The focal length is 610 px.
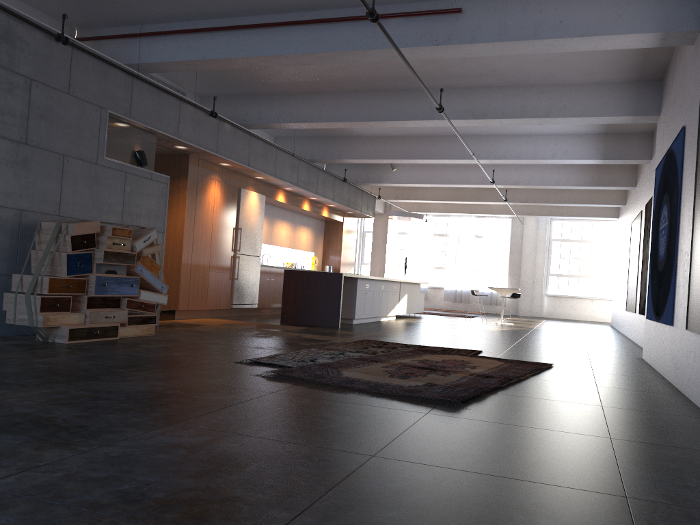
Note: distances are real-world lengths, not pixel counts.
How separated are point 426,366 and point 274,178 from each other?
269 inches

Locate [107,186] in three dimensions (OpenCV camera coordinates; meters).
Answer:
(-3.34, -1.11, 7.55)

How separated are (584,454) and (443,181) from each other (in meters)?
12.8

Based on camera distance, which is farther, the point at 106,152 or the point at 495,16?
the point at 106,152

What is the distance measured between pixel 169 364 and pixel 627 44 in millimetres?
5513

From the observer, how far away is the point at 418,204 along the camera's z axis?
21562 millimetres

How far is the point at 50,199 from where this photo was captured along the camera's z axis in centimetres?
674

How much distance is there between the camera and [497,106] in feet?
30.5

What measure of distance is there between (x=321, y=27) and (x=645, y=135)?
7074mm

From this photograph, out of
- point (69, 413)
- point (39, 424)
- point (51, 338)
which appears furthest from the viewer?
point (51, 338)

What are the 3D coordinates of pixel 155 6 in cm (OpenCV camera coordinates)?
(-266, -325, 731)

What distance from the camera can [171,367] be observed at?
16.5 ft

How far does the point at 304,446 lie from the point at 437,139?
10.4 m

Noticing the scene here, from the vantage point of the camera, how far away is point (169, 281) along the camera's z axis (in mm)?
9903

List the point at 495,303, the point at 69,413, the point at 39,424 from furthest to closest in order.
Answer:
the point at 495,303 → the point at 69,413 → the point at 39,424

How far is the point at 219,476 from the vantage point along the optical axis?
240cm

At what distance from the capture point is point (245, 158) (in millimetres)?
10603

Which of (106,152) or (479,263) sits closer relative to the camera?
(106,152)

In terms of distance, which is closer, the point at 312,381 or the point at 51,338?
the point at 312,381

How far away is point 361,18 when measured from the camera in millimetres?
6848

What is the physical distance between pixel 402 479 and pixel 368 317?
9.93 meters

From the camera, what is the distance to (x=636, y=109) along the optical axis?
869cm

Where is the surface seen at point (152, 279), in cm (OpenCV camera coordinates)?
(-271, 5, 735)
